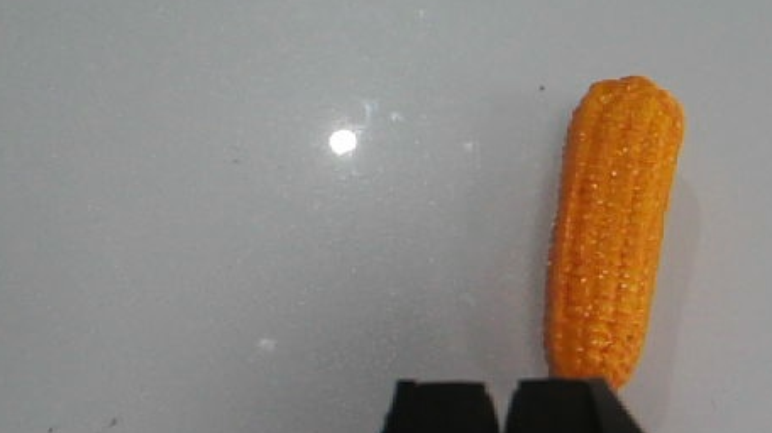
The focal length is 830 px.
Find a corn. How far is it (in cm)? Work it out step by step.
Position in the image: (620, 158)
Edges: (558, 219), (661, 238)
Size in the image = √((661 - 558)² + (238 - 219)²) = 105 px
True size ≈ 3.9 cm
Depth = focal length × true size / size in the image = 830 × 3.9 / 105 = 30.8 cm
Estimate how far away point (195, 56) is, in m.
0.393
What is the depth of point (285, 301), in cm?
33.9
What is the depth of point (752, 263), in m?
0.342
